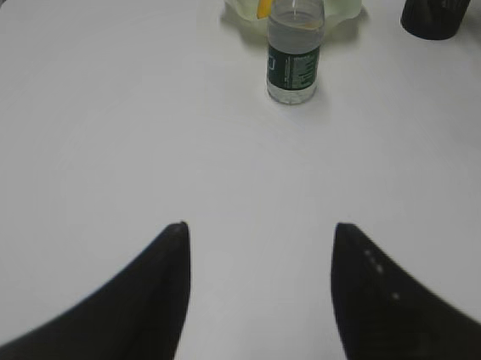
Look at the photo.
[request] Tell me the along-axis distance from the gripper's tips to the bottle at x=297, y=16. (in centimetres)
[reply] 33.0
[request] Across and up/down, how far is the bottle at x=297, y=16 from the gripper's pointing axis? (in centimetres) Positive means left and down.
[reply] [-4.1, -3.9]
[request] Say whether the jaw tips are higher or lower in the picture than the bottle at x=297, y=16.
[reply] lower
